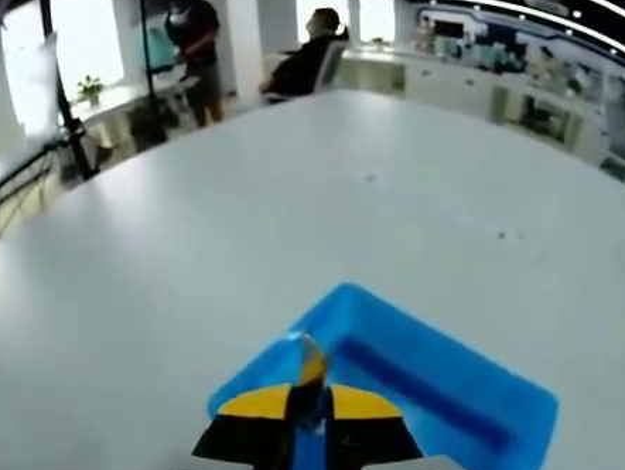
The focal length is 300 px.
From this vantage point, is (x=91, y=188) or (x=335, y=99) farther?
(x=335, y=99)

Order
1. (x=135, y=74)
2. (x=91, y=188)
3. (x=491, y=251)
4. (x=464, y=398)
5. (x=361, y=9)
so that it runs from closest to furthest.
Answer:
(x=464, y=398), (x=491, y=251), (x=91, y=188), (x=135, y=74), (x=361, y=9)

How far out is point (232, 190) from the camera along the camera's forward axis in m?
0.421

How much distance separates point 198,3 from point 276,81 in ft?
3.009

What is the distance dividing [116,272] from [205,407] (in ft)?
0.660

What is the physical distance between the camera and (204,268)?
294 millimetres

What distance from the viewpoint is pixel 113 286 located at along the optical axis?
0.271 m

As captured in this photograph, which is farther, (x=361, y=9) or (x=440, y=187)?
(x=361, y=9)

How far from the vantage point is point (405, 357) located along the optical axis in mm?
187

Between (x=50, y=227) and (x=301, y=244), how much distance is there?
0.451 m

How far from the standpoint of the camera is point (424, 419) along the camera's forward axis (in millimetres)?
164

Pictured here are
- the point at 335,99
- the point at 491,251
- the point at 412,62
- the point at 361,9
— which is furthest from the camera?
the point at 361,9

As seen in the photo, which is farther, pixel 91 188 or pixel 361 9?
pixel 361 9

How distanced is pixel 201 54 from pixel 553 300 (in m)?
2.323

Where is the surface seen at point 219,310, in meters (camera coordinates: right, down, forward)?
(-0.082, 0.067, 0.251)

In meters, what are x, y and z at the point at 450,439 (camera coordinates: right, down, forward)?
(0.092, 0.135, 0.150)

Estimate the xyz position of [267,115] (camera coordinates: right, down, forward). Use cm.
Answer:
(-11.6, -31.3, 73.7)

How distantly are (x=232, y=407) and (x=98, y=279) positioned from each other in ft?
0.980

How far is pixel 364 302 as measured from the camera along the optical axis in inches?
7.64

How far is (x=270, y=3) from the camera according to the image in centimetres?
288.8

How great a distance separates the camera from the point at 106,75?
2.907m

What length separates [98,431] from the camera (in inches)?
5.84

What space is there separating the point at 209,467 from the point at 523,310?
0.951 feet
